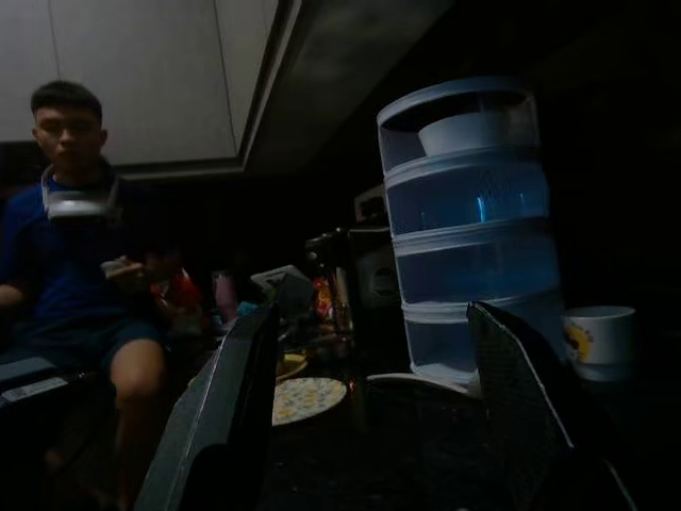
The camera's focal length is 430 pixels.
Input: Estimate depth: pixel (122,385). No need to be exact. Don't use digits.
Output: Ninety-two centimetres.
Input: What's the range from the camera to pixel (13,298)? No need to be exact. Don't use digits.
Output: One hundred two centimetres.
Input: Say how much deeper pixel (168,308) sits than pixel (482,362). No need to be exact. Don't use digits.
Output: One hundred ten centimetres.
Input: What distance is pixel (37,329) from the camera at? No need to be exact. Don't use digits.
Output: One hundred two centimetres.
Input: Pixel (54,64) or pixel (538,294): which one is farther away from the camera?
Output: Pixel (54,64).
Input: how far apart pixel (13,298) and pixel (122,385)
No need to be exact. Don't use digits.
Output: Thirty-seven centimetres.
